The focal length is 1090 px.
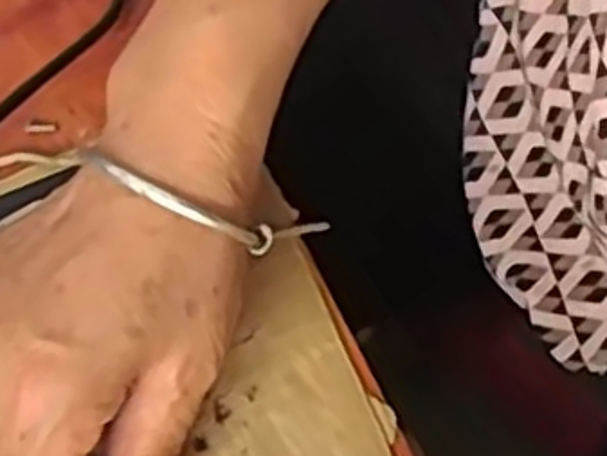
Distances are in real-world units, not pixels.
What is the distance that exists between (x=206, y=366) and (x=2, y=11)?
6.31 inches

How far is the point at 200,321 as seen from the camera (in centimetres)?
29.7

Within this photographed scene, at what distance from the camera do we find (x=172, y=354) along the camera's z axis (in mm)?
296

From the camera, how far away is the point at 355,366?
34.5 centimetres

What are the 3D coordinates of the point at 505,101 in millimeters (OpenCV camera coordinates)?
(76, -47, 402)

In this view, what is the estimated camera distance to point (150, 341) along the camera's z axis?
289mm

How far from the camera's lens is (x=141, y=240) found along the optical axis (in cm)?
28.9

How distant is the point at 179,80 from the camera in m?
0.302

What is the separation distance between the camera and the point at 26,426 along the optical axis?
283mm

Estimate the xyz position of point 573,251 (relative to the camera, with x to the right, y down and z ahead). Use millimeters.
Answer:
(100, 9, 395)

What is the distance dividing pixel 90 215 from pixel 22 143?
82mm

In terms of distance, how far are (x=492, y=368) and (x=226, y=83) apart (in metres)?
0.618

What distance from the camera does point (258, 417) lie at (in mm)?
342

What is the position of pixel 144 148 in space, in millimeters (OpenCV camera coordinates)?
(-43, -22, 301)

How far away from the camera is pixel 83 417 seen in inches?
11.17

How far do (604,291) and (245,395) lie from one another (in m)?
0.138

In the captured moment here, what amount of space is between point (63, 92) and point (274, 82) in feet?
0.313
